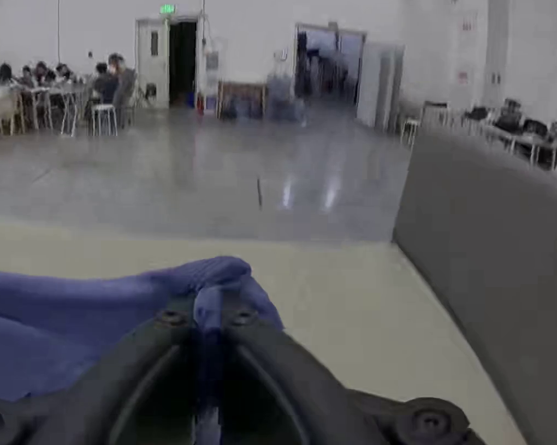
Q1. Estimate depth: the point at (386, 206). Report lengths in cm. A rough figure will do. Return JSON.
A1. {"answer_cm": 327}

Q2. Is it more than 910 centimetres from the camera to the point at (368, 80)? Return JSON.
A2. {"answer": false}

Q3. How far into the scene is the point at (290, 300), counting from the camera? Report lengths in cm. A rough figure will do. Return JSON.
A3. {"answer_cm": 93}

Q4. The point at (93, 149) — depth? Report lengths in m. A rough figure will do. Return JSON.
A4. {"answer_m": 3.72}

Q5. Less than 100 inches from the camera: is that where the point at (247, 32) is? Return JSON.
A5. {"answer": false}

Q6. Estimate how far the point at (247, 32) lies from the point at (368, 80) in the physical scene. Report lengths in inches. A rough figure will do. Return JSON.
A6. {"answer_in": 115}

